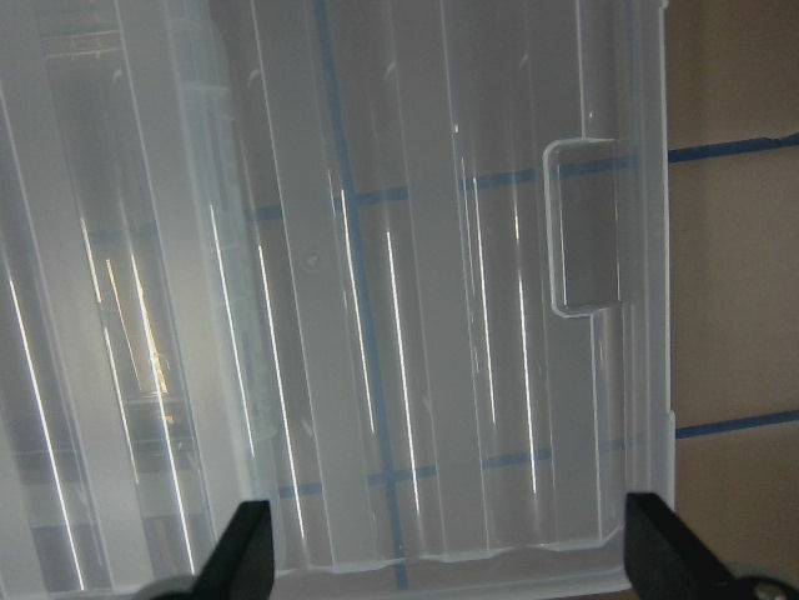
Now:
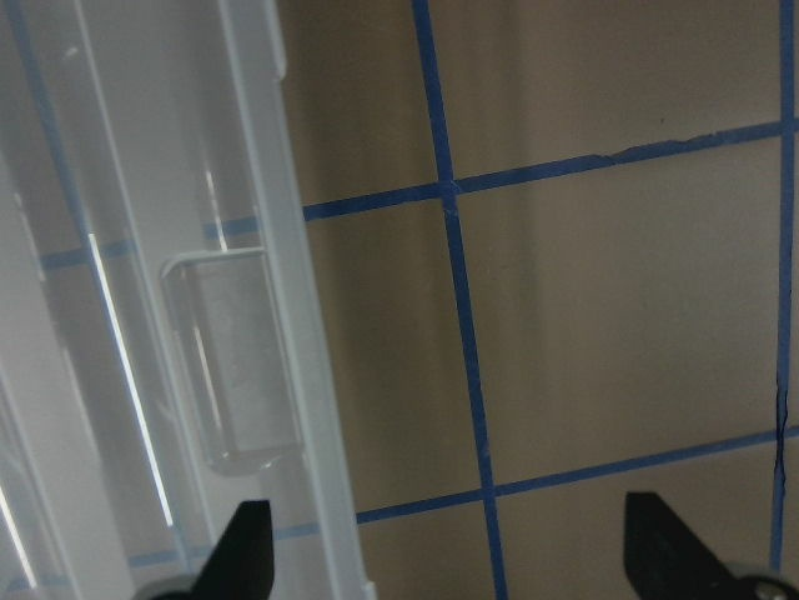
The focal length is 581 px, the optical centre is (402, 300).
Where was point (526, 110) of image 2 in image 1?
[706, 96]
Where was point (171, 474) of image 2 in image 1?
[380, 401]
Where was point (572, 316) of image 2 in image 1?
[734, 275]
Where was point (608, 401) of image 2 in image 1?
[760, 355]
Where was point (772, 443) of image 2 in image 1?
out of view
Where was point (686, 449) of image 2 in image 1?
out of view
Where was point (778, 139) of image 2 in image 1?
out of view
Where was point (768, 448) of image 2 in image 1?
out of view
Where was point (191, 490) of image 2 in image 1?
[394, 417]
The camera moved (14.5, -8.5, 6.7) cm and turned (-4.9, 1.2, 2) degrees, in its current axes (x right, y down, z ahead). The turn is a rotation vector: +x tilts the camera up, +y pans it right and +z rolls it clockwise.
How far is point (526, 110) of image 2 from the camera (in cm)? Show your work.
Same point in image 1: (706, 96)
Lens distortion: small
Corrected for the turn = (706, 96) rotated by (4.9, -1.2, -2) degrees = (693, 30)
Disparity in x = 693 - 526 = 167 px
Pixels from centre = 693 - 402 = 291 px
Depth = (focal length * move right - pixels from centre * move ahead) / disparity = (581 * 14.5 - 291 * 6.7) / 167 = (8424.5 - 1949.7) / 167 = 6474.8 / 167 = 38.8 cm
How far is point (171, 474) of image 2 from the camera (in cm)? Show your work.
Same point in image 1: (380, 401)
Lens distortion: small
Corrected for the turn = (380, 401) rotated by (4.9, -1.2, -2) degrees = (371, 351)
Disparity in x = 371 - 171 = 200 px
Pixels from centre = 371 - 402 = -31 px
Depth = (focal length * move right - pixels from centre * move ahead) / disparity = (581 * 14.5 - (-31) * 6.7) / 200 = (8424.5 - (-207.7)) / 200 = 8632.2 / 200 = 43.2 cm
